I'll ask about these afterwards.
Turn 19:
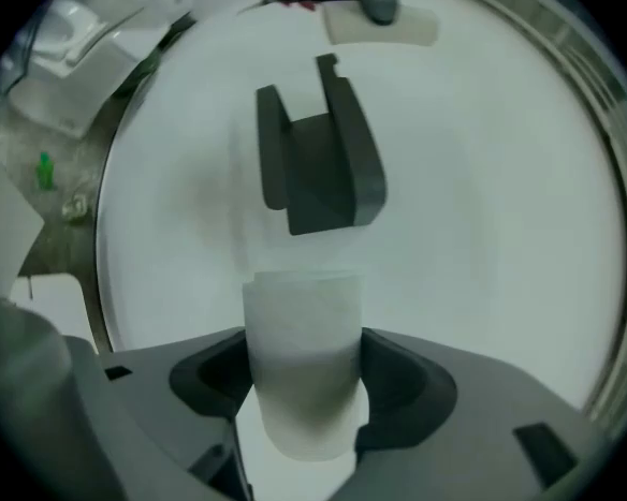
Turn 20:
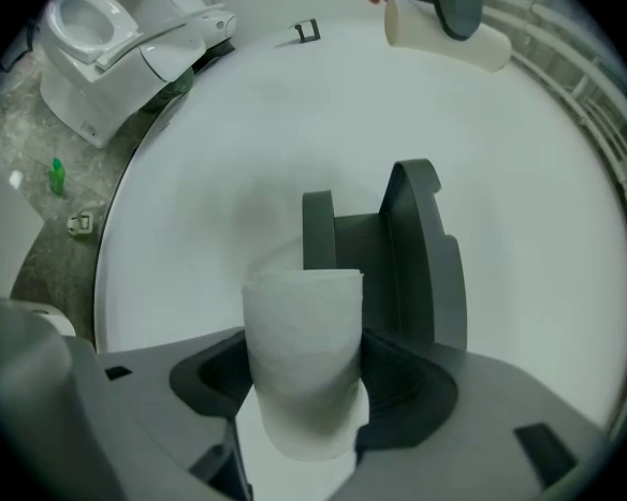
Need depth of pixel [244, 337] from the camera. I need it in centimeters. 7.7 centimetres from the camera.
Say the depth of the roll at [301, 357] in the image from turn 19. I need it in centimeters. It's roughly 7.9 centimetres from the lens.
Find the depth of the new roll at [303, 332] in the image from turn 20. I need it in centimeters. Looks like 6.5 centimetres.
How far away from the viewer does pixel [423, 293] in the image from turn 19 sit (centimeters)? Roughly 16.7 centimetres from the viewpoint.
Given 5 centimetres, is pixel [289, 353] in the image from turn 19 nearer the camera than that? no
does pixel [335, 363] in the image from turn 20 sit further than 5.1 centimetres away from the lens yes
